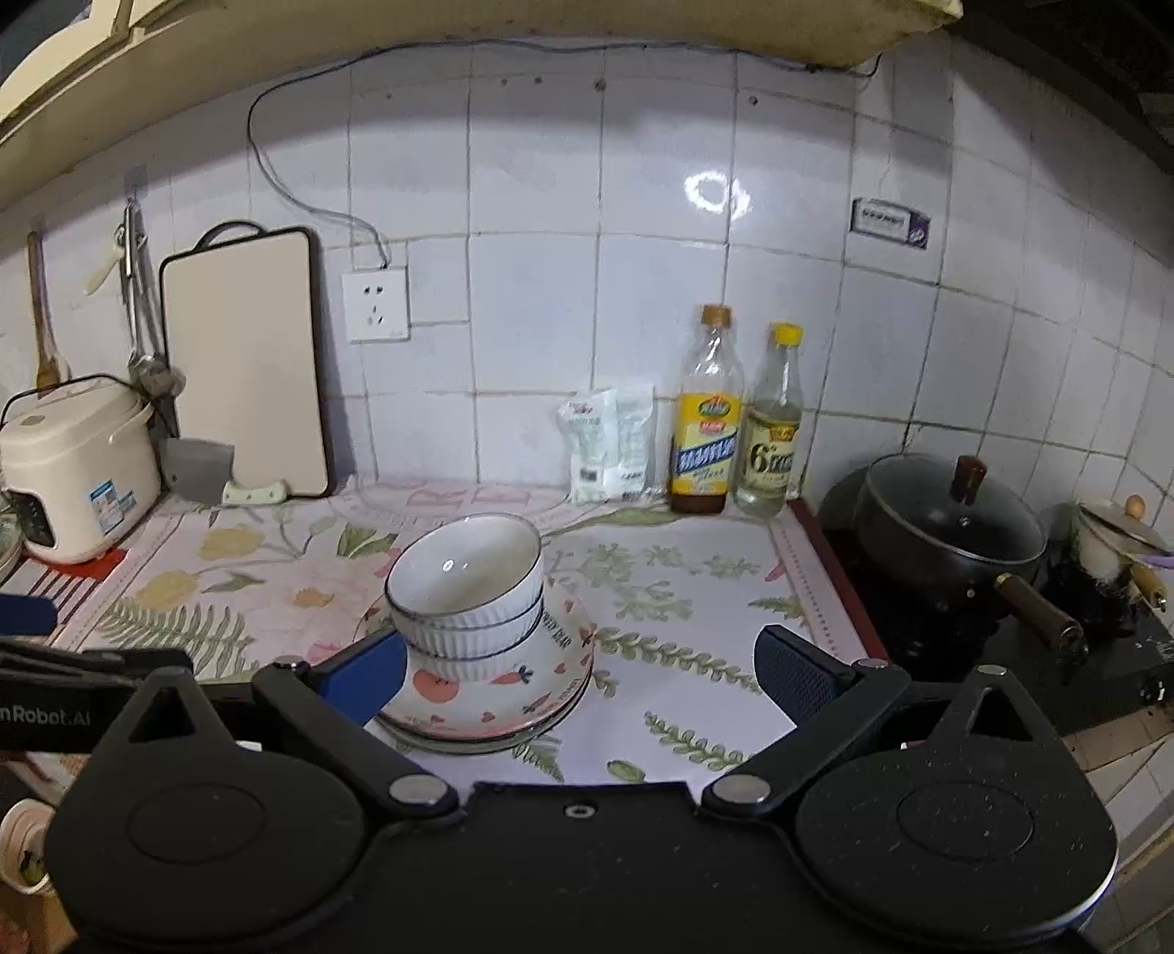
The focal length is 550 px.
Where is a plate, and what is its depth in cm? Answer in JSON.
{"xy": [430, 710], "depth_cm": 39.4}
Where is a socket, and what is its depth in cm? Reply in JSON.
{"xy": [373, 296], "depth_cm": 60.7}
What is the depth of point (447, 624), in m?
0.35
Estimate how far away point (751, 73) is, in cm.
45.3
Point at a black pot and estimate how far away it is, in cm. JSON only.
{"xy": [910, 534], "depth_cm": 49.6}
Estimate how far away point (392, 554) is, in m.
0.60
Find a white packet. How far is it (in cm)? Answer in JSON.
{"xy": [605, 428], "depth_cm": 66.3}
